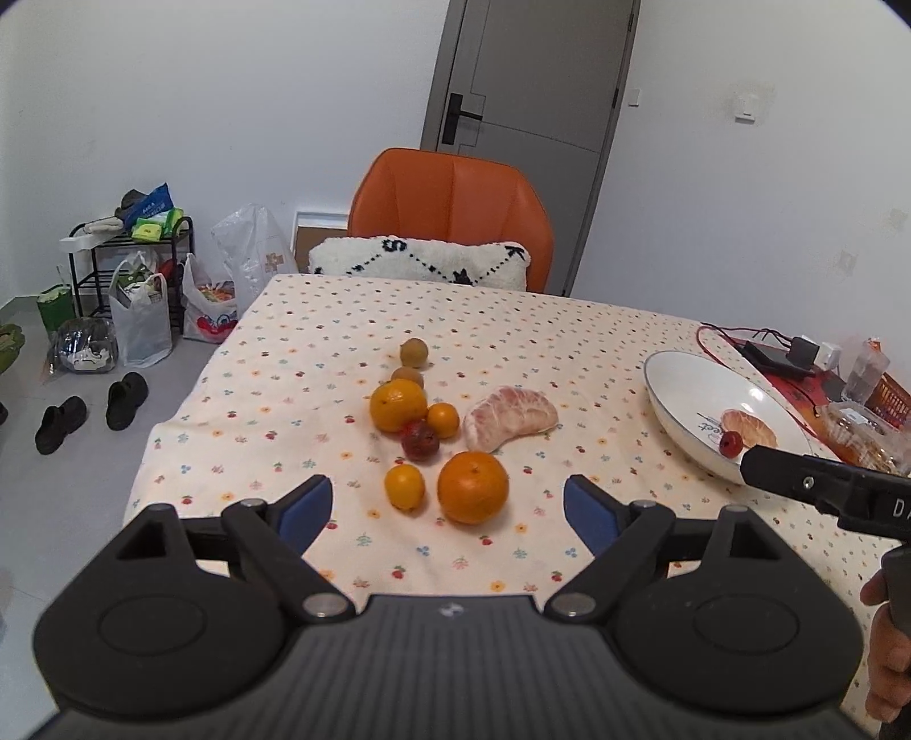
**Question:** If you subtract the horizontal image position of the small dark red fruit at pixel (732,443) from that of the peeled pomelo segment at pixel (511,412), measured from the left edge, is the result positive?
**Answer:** No

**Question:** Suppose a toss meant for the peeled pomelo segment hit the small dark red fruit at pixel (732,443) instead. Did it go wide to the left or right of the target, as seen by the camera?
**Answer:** Right

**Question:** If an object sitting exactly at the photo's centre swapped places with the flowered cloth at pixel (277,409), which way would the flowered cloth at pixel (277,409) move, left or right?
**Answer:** Right

